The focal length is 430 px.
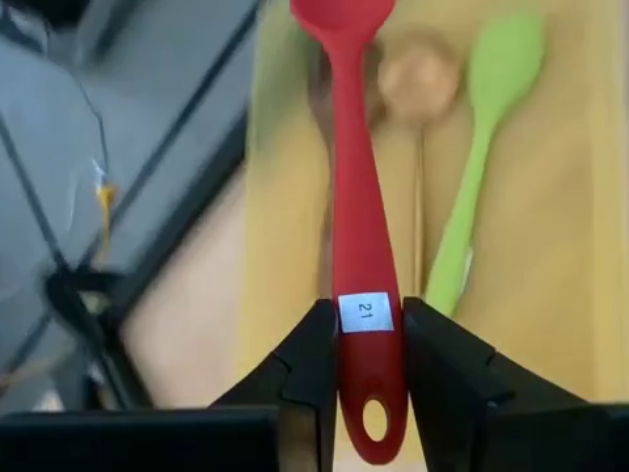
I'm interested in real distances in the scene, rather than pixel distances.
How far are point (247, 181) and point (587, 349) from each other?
260 millimetres

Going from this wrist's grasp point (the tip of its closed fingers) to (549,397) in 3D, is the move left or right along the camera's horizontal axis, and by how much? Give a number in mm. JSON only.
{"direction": "right", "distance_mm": 20}

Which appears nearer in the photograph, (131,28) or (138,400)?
(138,400)

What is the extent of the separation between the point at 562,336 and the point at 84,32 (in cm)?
225.2

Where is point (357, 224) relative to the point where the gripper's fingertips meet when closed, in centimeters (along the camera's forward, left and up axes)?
(0.3, 0.1, 2.3)

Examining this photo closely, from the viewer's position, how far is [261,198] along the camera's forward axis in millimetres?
340

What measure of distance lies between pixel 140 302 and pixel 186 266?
68mm

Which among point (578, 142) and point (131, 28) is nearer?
point (578, 142)

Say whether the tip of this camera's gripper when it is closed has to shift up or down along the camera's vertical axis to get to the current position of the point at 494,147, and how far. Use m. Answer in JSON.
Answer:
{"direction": "up", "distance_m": 0.073}

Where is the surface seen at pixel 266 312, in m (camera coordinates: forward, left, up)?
(0.323, 0.036, -0.058)

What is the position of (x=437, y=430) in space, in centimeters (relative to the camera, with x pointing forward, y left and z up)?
(7.5, -2.2, -3.5)

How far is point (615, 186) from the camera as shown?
21.6 cm

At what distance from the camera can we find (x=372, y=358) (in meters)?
0.09

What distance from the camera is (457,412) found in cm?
6.6

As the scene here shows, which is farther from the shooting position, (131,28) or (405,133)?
(131,28)

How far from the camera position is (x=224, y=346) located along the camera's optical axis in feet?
1.11

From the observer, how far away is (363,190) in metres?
0.12

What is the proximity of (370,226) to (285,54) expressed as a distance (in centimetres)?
27.6

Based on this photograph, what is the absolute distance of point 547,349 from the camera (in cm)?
22.3

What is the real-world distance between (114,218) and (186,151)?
17.23 inches

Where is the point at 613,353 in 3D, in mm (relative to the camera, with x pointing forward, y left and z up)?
(207, -151, -59)

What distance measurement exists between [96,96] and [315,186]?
1940 millimetres

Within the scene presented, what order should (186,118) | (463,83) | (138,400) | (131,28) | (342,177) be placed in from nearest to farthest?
(342,177)
(463,83)
(138,400)
(186,118)
(131,28)

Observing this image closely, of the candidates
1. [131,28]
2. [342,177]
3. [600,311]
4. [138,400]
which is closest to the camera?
[342,177]

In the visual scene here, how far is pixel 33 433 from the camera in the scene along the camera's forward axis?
0.119ft

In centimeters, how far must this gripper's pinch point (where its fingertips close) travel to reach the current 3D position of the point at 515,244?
16.5

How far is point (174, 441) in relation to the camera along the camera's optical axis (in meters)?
0.04
